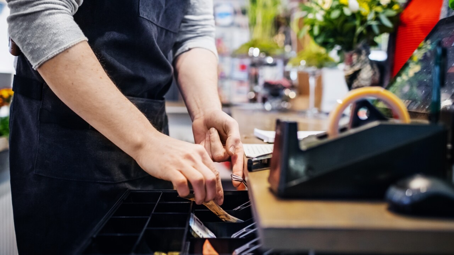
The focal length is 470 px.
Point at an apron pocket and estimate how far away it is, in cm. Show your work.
Position in the image: (86, 143)
Edges: (38, 145), (166, 132)
Apparent size = sqrt((166 - 38)^2 + (145 - 132)^2) = 129 px
Real size ≈ 28.4 cm
Depth = focal length * real size / apparent size = 470 * 28.4 / 129 = 103.5 cm
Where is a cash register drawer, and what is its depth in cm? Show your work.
Position in the image: (166, 224)
Edges: (93, 231), (252, 219)
Apparent size = sqrt((252 - 93)^2 + (231 - 219)^2) = 159 px
Real size ≈ 25.7 cm
Depth = focal length * real size / apparent size = 470 * 25.7 / 159 = 76.0 cm
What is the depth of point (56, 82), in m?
0.830
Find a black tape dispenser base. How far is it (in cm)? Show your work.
Position in the image: (354, 159)
Edges: (270, 172), (446, 148)
Apparent size = sqrt((446 - 270)^2 + (172 - 148)^2) = 178 px
Real size ≈ 24.4 cm
Depth = focal length * real size / apparent size = 470 * 24.4 / 178 = 64.4 cm
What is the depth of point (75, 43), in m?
0.831
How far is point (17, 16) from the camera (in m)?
0.827
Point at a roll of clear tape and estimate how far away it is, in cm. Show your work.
Position in the image: (365, 95)
Edges: (329, 114), (399, 98)
Apparent size = sqrt((399 - 329)^2 + (114 - 98)^2) = 72 px
Real size ≈ 10.3 cm
Depth = focal length * real size / apparent size = 470 * 10.3 / 72 = 67.2 cm
